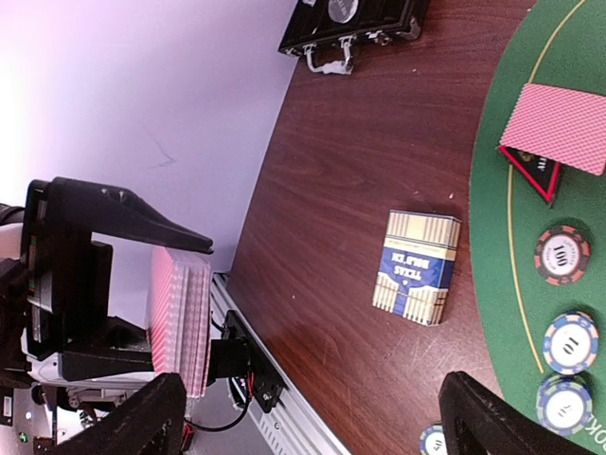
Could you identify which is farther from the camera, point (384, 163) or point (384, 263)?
point (384, 163)

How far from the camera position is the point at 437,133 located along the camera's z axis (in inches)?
11.06

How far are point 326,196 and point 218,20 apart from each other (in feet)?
1.235

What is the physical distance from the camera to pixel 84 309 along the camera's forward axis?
0.160 metres

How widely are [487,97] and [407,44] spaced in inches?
5.41

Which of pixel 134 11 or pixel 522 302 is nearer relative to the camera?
pixel 522 302

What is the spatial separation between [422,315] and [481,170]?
13.0 cm

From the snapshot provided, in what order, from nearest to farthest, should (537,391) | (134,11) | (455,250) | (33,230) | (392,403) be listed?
(33,230) → (537,391) → (455,250) → (392,403) → (134,11)

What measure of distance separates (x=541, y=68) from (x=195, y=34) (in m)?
0.510

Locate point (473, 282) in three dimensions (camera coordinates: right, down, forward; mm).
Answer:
(133, 45, 232)

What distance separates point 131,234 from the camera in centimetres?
13.9

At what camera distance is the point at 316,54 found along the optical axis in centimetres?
46.1

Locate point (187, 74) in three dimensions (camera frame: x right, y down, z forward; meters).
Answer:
(-0.206, -0.259, 0.486)

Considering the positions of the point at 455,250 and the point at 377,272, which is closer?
the point at 455,250

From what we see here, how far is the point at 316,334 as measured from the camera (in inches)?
14.76

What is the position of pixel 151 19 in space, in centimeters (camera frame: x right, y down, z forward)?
(-26.0, -34.2, 41.4)

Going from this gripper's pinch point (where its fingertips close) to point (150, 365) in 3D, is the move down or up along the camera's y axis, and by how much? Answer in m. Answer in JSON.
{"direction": "down", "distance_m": 0.020}

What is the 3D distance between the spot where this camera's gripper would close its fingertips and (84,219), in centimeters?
12.8

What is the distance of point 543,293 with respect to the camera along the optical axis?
0.602ft

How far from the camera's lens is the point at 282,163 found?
500mm

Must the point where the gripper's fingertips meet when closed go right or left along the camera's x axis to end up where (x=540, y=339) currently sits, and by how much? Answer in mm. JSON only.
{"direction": "right", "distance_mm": 164}

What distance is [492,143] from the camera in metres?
0.231

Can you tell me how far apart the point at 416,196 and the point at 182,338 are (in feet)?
0.801

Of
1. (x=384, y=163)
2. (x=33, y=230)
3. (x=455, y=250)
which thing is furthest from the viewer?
(x=384, y=163)

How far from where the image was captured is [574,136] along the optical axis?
0.164 metres

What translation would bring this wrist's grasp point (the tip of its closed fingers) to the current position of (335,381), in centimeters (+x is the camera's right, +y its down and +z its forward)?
(3.0, 12.2, 24.2)

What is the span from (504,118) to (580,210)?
0.330 feet
